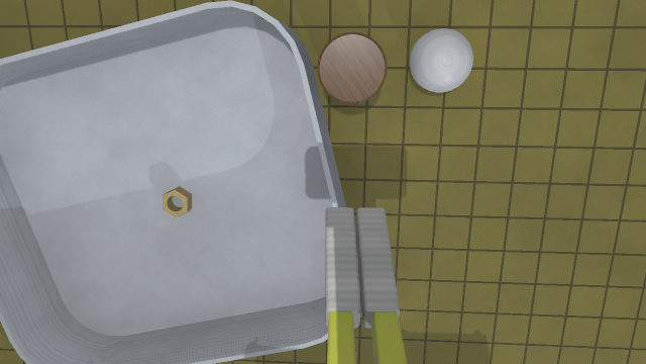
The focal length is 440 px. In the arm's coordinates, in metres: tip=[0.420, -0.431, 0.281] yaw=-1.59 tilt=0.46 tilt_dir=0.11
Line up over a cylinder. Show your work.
Cylinder: pixel (351, 68)
Spot straight below the gripper: (352, 122)
Offset right in the picture ≈ -0.002 m
Offset up in the picture ≈ 0.040 m
Picture right, in the arm's axes = (cos(yaw), sin(yaw)) = (cos(-1.59), sin(-1.59)) = (-0.019, -1.000)
Picture up, in the arm's axes = (-sin(yaw), cos(yaw)) = (1.000, -0.019)
Move = offset right × picture right + offset up × picture up = -0.002 × (-0.019, -1.000) + 0.040 × (1.000, -0.019) = (0.040, 0.001) m
Goal = tip + move = (0.420, -0.431) + (0.040, 0.001) = (0.460, -0.430) m
Length of the move = √(0.040² + 0.001²) = 0.040 m
Lined up before the move (within 0.02 m)? 0.040 ≥ 0.02, so no
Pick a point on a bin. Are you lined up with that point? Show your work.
Bin: pixel (144, 143)
Spot straight below the gripper: (352, 122)
Offset right in the picture ≈ -0.157 m
Offset up in the picture ≈ -0.017 m
Picture right, in the arm's axes = (cos(yaw), sin(yaw)) = (cos(-1.59), sin(-1.59)) = (-0.019, -1.000)
Picture up, in the arm's axes = (-sin(yaw), cos(yaw)) = (1.000, -0.019)
Move = offset right × picture right + offset up × picture up = -0.157 × (-0.019, -1.000) + (-0.017) × (1.000, -0.019) = (-0.014, 0.157) m
Goal = tip + move = (0.420, -0.431) + (-0.014, 0.157) = (0.406, -0.274) m
Length of the move = √((-0.014)² + 0.157²) = 0.158 m
Lined up (within 0.02 m)? 0.158 ≥ 0.02, so no
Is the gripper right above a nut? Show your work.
Nut: pixel (172, 206)
Spot straight below the gripper: (352, 122)
Offset right in the picture ≈ -0.138 m
Offset up in the picture ≈ -0.066 m
Picture right, in the arm's axes = (cos(yaw), sin(yaw)) = (cos(-1.59), sin(-1.59)) = (-0.019, -1.000)
Picture up, in the arm's axes = (-sin(yaw), cos(yaw)) = (1.000, -0.019)
Move = offset right × picture right + offset up × picture up = -0.138 × (-0.019, -1.000) + (-0.066) × (1.000, -0.019) = (-0.063, 0.139) m
Goal = tip + move = (0.420, -0.431) + (-0.063, 0.139) = (0.357, -0.292) m
Length of the move = √((-0.063)² + 0.139²) = 0.153 m
Lined up (within 0.02 m)? 0.153 ≥ 0.02, so no
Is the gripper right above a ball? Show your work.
Ball: pixel (441, 60)
Spot straight below the gripper: (352, 122)
Offset right in the picture ≈ 0.053 m
Offset up in the picture ≈ 0.045 m
Picture right, in the arm's axes = (cos(yaw), sin(yaw)) = (cos(-1.59), sin(-1.59)) = (-0.019, -1.000)
Picture up, in the arm's axes = (-sin(yaw), cos(yaw)) = (1.000, -0.019)
Move = offset right × picture right + offset up × picture up = 0.053 × (-0.019, -1.000) + 0.045 × (1.000, -0.019) = (0.044, -0.054) m
Goal = tip + move = (0.420, -0.431) + (0.044, -0.054) = (0.464, -0.485) m
Length of the move = √(0.044² + (-0.054)²) = 0.070 m
Lined up (within 0.02 m)? 0.070 ≥ 0.02, so no
